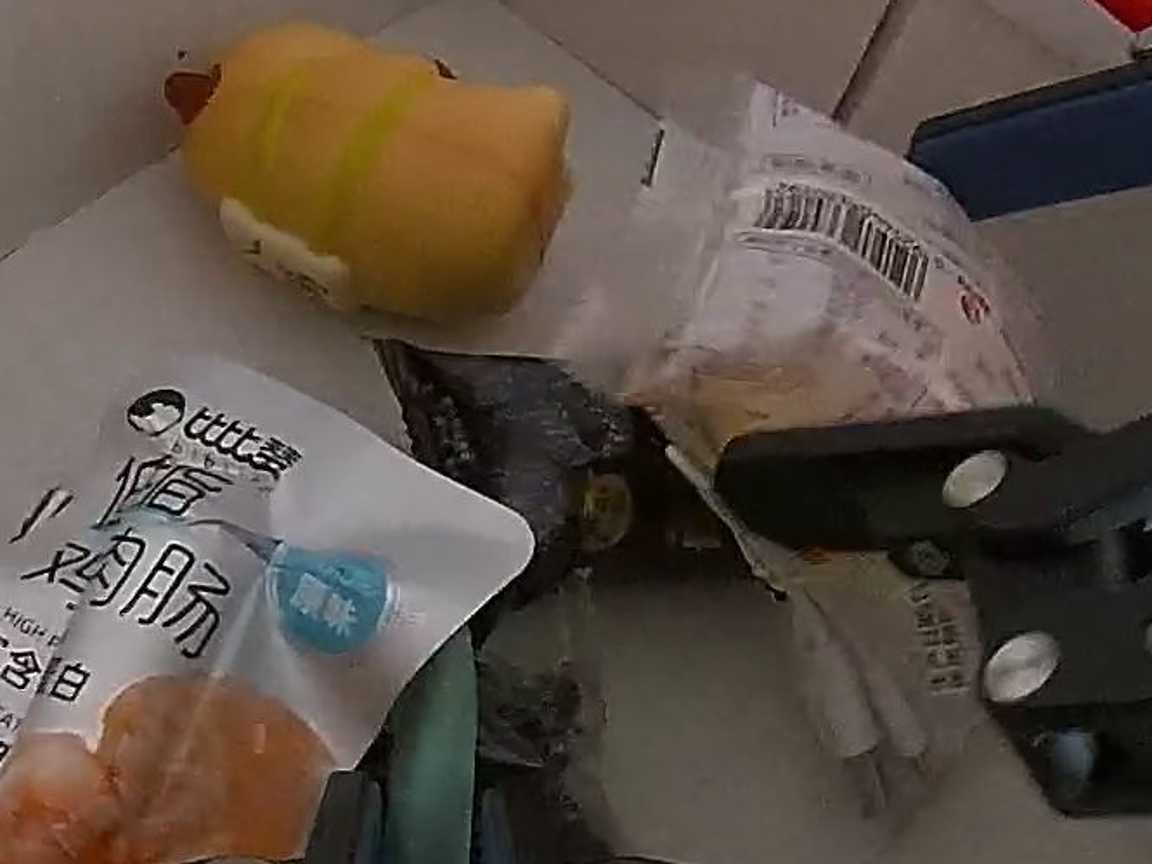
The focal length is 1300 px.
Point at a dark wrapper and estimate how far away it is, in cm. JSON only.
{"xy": [532, 451], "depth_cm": 20.6}
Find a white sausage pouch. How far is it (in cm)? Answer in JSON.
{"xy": [168, 658], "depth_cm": 16.0}
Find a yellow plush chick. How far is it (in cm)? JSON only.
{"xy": [376, 165], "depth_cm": 22.0}
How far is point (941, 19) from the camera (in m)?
0.219
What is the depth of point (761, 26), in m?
0.253
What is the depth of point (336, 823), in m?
0.125
